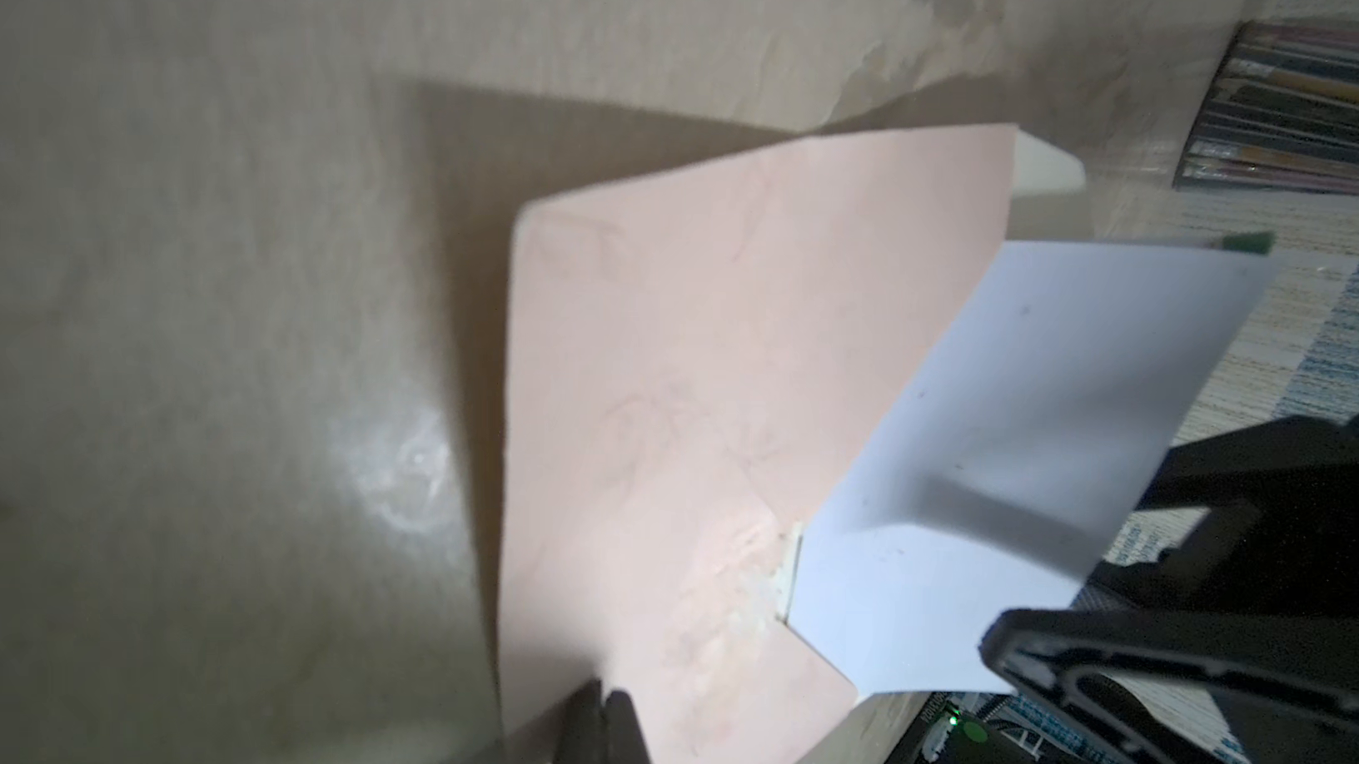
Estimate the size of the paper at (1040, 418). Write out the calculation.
Real size ≈ 12.3 cm
Opposite edges: (855, 684), (1160, 247)
Apparent size = √((1160 - 855)² + (684 - 247)²) = 533 px
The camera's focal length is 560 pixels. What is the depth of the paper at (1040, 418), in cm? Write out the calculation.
Depth = focal length × real size / apparent size = 560 × 12.3 / 533 = 12.9 cm
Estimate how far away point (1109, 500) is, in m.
0.127
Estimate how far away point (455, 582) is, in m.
0.067
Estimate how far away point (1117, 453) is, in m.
0.123
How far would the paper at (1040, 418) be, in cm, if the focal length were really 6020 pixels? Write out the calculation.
Depth = focal length × real size / apparent size = 6020 × 12.3 / 533 = 138.9 cm
